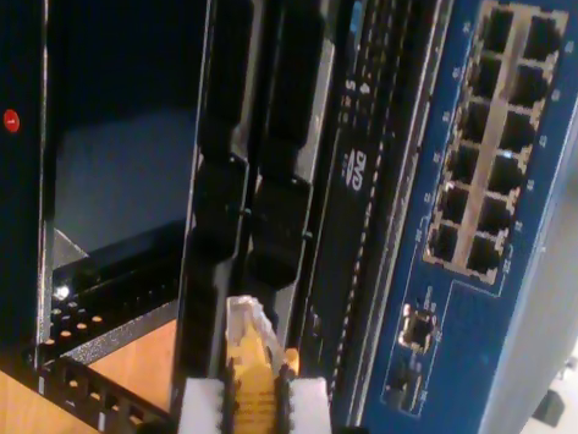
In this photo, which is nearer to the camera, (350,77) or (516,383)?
(350,77)

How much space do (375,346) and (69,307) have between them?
0.227 m

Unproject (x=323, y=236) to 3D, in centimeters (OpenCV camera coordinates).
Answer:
(1.2, 0.7, 27.2)

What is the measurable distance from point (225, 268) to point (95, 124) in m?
0.162

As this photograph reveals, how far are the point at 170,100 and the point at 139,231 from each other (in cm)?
8.8

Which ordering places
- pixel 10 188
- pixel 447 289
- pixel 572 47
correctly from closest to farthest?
pixel 572 47 → pixel 447 289 → pixel 10 188

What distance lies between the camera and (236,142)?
0.278m

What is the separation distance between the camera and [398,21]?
241mm

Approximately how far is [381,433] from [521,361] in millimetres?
62

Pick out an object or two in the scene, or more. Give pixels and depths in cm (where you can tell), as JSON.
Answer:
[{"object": "blue switch", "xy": [548, 300], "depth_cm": 30.5}, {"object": "yellow cable", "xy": [256, 412]}]

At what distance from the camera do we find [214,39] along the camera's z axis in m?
0.273

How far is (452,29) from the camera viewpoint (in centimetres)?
24.2

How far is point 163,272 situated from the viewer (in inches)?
20.47

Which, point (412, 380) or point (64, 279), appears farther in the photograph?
point (64, 279)

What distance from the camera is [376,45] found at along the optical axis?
0.806 ft

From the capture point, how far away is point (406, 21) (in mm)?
240

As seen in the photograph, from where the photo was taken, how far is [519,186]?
244mm

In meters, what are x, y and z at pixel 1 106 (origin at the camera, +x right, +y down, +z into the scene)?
(-0.139, -0.053, 0.360)
